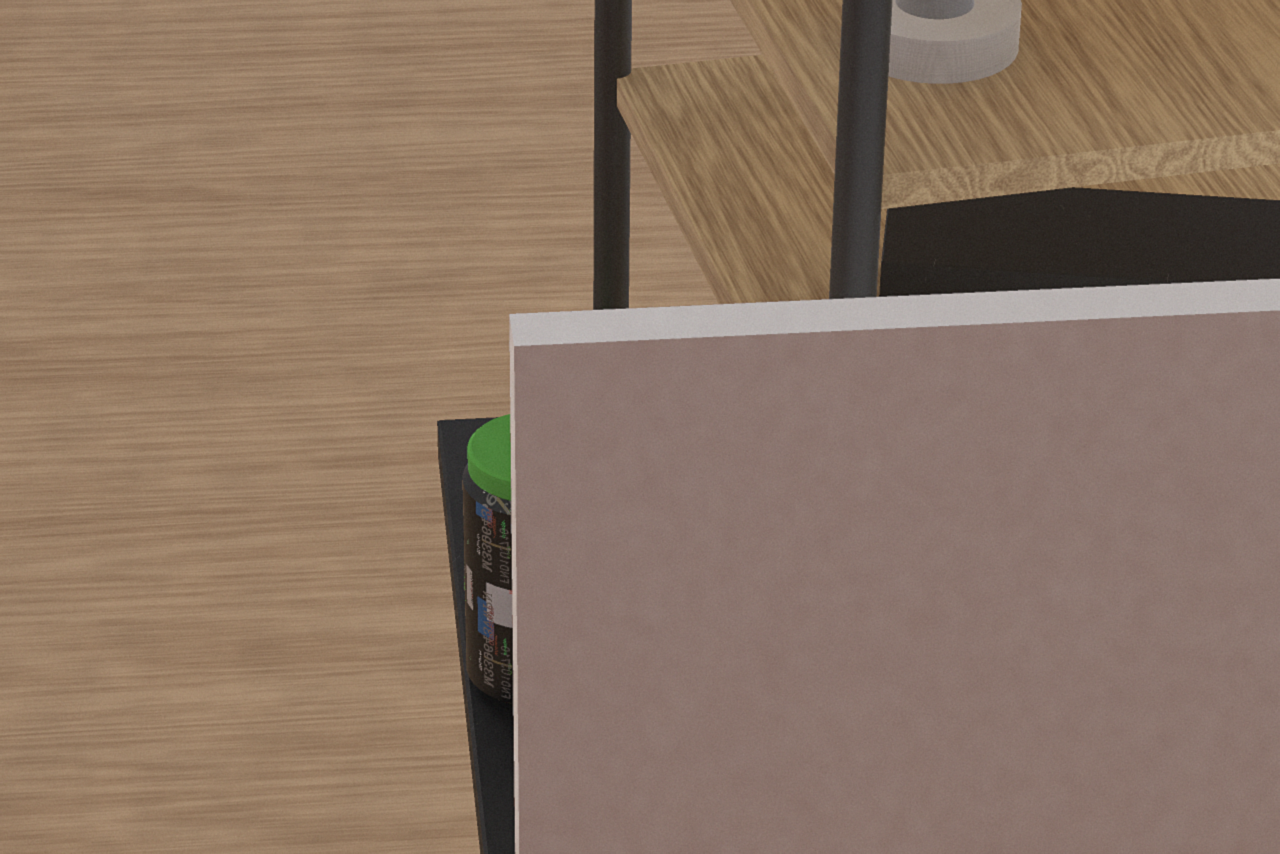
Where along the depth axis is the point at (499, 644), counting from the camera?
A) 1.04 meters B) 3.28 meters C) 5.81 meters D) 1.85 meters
D
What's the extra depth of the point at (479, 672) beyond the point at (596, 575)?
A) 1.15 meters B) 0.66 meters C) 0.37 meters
B
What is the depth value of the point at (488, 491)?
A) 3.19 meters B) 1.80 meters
B
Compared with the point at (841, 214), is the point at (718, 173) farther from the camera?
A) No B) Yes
B
